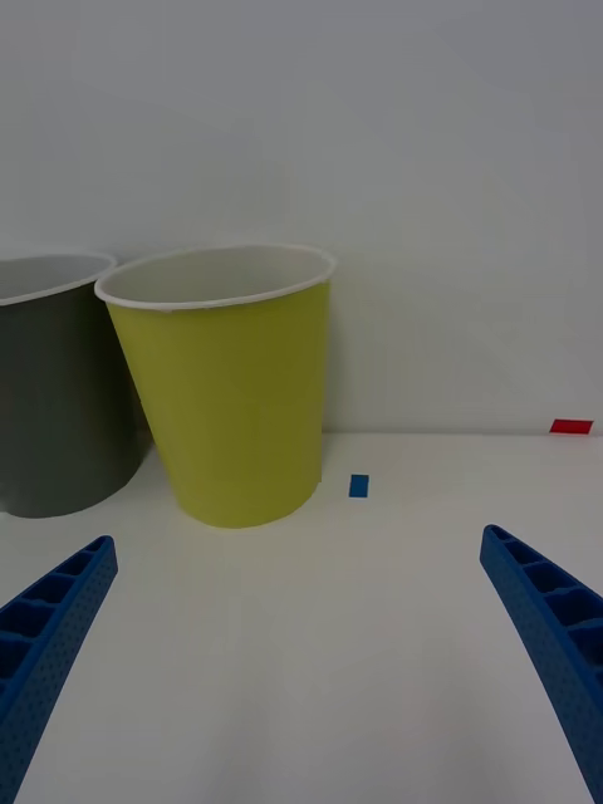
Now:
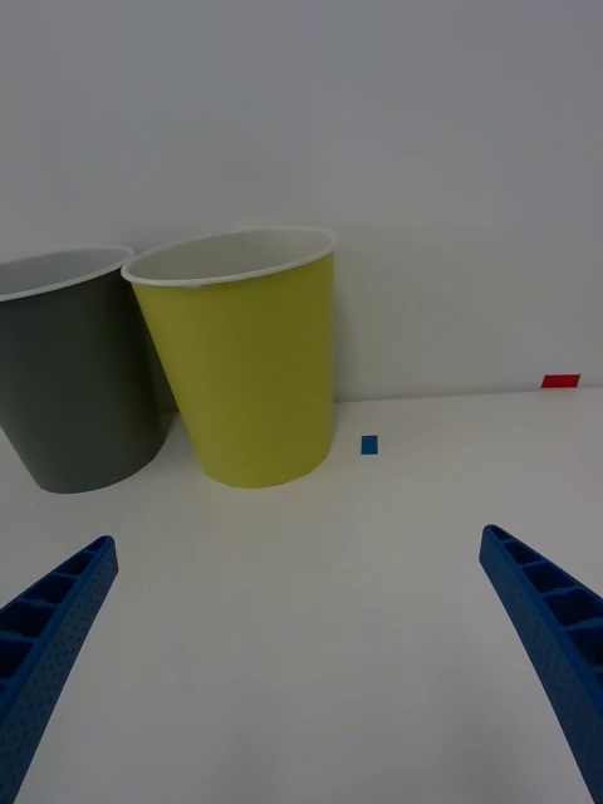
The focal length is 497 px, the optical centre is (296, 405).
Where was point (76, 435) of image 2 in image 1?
[40, 457]
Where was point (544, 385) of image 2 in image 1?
[553, 429]
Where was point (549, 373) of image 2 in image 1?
[559, 418]
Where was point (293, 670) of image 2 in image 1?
[247, 757]
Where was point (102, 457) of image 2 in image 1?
[69, 482]
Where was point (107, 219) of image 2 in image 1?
[94, 224]
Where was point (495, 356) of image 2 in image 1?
[502, 395]
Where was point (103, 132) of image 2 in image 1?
[93, 132]
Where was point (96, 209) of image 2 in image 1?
[82, 213]
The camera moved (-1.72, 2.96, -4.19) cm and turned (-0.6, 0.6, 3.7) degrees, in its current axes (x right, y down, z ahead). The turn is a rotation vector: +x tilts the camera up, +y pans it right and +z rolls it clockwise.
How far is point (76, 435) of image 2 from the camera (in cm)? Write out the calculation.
In image 1: (40, 457)
Lens distortion: small
Corrected for the turn = (40, 457) rotated by (0.6, -0.6, -3.7) degrees = (37, 469)
Disparity in x = 37 - 76 = -39 px
Pixels from centre = 37 - 296 = -259 px
Depth = (focal length × move right - pixels from centre × move ahead) / disparity = (497 × (-1.72) - (-259) × (-4.19)) / (-39) = (-854.84 - 1085.21) / (-39) = -1940.05 / (-39) = 49.7 cm
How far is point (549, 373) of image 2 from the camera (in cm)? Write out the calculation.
In image 1: (559, 418)
Lens distortion: small
Corrected for the turn = (559, 418) rotated by (0.6, -0.6, -3.7) degrees = (552, 396)
Disparity in y = 396 - 373 = 23 px
Pixels from centre = 396 - 405 = -9 px
Depth = (focal length × move down - pixels from centre × move ahead) / disparity = (497 × 2.96 - (-9) × (-4.19)) / 23 = (1471.12 - 37.71) / 23 = 1433.41 / 23 = 62.3 cm
